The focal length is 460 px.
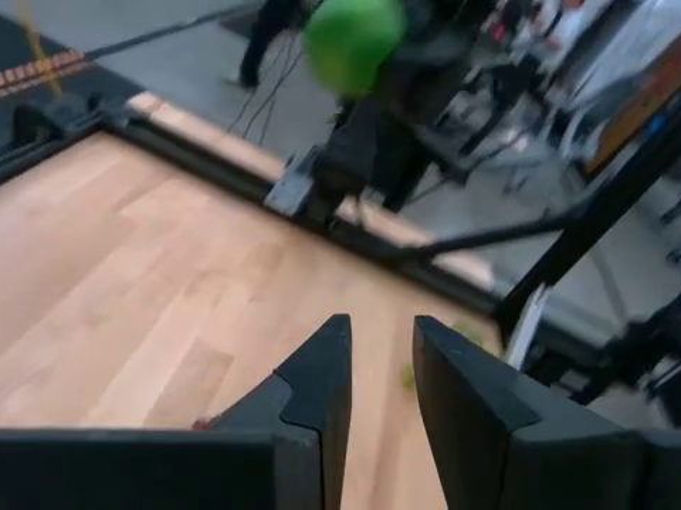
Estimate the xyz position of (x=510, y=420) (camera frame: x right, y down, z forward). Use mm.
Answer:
(22, 22, 60)

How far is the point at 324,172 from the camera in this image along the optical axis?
694 millimetres

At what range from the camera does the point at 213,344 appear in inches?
20.39

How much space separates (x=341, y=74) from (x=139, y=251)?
427 mm

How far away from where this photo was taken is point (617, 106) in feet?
11.625

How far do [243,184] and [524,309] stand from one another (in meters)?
0.495

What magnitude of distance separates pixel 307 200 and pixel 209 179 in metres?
0.160

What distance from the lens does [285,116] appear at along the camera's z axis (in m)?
3.068

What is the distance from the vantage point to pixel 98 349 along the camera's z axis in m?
0.456

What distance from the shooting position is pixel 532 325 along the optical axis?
71.7 centimetres

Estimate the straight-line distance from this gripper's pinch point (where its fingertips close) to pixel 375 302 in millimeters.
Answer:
589

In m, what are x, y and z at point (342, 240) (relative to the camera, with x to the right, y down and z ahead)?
(0.003, -0.024, 0.750)

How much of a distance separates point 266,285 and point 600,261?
3575mm

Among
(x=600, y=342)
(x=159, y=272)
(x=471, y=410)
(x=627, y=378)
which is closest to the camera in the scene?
(x=471, y=410)

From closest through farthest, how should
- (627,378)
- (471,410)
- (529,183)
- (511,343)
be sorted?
(471,410)
(511,343)
(627,378)
(529,183)

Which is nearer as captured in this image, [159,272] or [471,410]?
[471,410]

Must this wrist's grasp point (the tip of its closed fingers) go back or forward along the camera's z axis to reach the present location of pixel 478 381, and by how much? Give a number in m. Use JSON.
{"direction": "back", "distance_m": 0.039}

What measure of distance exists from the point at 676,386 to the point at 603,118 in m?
2.162

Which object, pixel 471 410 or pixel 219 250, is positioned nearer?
pixel 471 410

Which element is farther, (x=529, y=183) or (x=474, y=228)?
(x=529, y=183)

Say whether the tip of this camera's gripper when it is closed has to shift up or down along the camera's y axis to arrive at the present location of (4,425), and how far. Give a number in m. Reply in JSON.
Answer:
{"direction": "down", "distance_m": 0.121}

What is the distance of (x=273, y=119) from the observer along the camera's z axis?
295.1 cm

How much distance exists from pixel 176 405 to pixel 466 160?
91.1 centimetres

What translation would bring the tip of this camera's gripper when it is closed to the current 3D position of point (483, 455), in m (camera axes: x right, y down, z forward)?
(0.011, 0.009, -0.044)

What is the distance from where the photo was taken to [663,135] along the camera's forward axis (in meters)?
0.571

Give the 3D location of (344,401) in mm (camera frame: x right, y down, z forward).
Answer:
(1, 26, 82)

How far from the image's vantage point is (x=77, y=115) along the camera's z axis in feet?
2.246
